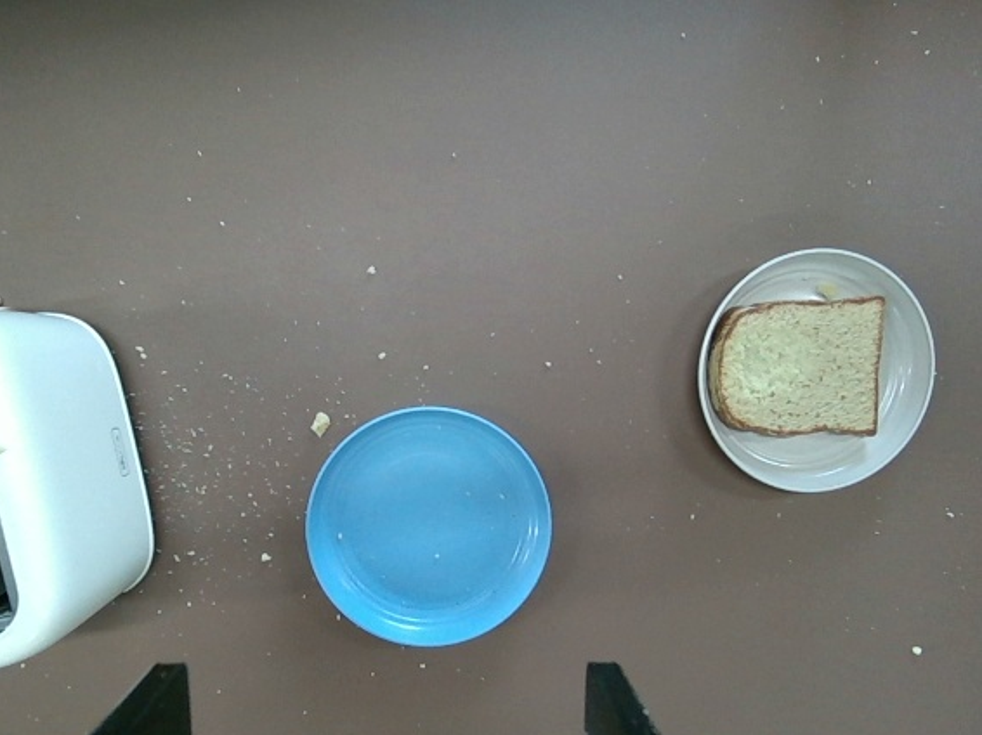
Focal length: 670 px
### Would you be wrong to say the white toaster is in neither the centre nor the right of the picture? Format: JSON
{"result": "no"}

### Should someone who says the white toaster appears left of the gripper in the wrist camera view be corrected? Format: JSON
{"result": "no"}

